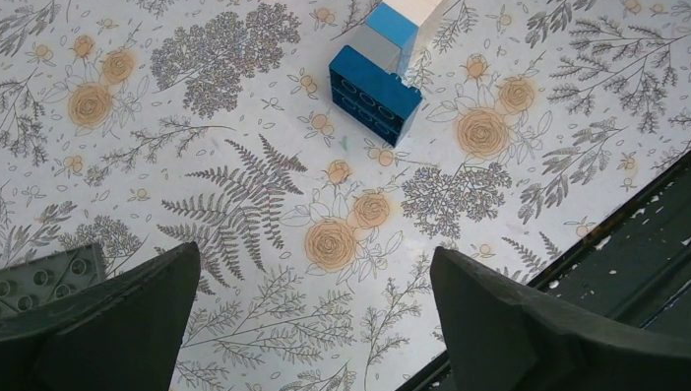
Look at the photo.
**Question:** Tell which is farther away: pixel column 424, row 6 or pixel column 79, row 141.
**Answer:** Pixel column 79, row 141.

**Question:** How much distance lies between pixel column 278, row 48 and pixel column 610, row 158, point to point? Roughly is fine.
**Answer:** Approx. 28 cm.

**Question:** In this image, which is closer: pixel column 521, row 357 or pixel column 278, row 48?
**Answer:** Pixel column 521, row 357.

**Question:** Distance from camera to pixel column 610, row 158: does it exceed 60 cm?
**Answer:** No.

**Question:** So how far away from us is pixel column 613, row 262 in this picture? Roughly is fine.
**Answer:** Approx. 32 cm.

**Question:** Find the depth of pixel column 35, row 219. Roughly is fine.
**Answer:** Approx. 33 cm.

